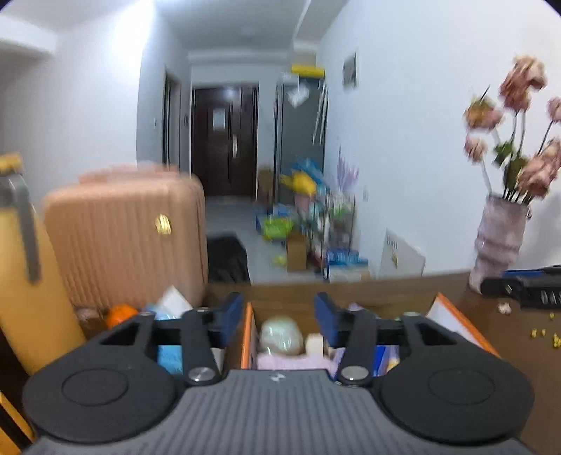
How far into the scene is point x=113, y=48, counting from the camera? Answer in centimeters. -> approx. 177.9 centimeters
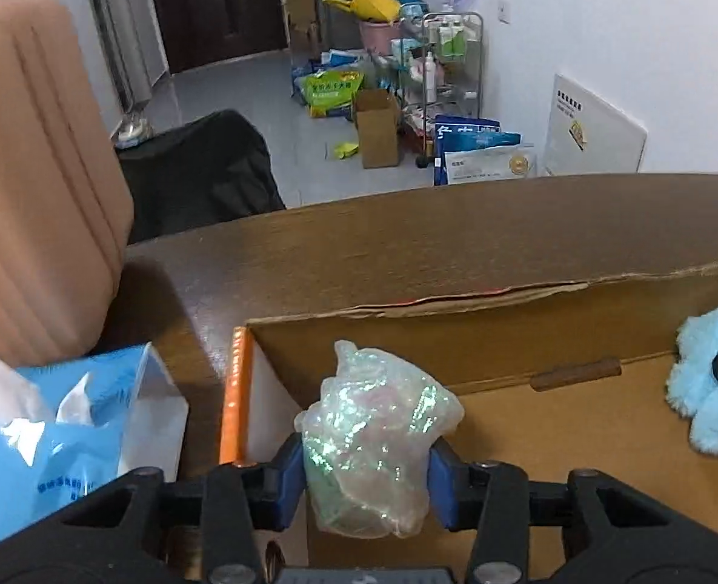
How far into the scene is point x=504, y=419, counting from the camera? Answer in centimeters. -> approx. 20.6 centimeters
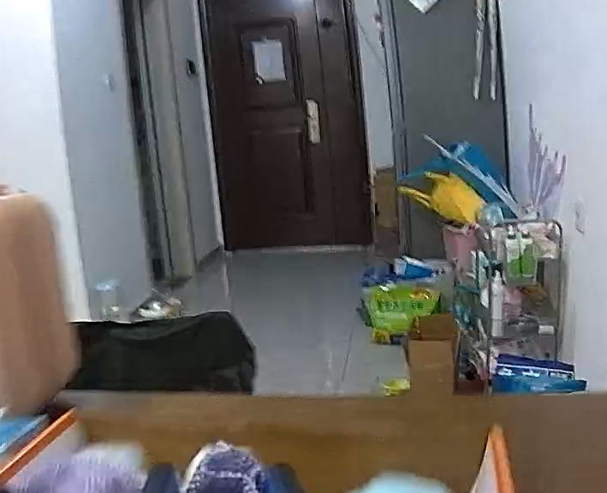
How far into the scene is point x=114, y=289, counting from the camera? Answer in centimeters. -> approx. 313.5 centimeters
